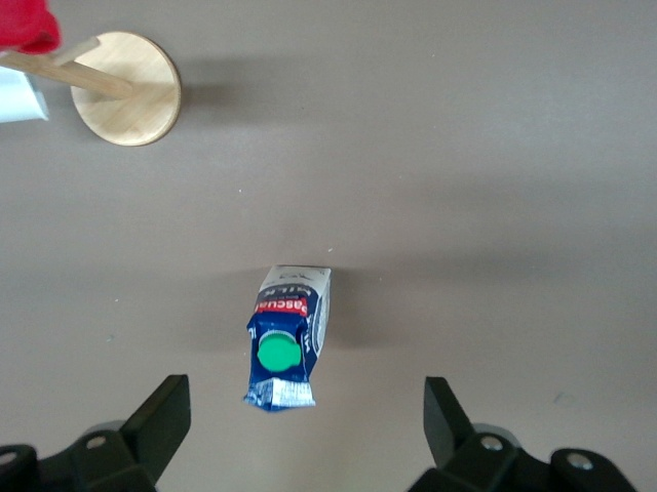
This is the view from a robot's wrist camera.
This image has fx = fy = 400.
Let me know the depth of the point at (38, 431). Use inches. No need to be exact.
About 23 inches.
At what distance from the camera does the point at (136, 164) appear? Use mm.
That's 485 millimeters.
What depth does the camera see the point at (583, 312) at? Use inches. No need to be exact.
21 inches or so.
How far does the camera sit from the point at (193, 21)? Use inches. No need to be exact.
Looks like 18 inches.
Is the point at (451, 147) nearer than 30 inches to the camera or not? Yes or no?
Yes.
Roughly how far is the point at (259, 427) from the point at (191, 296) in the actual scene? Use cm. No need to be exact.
~22 centimeters
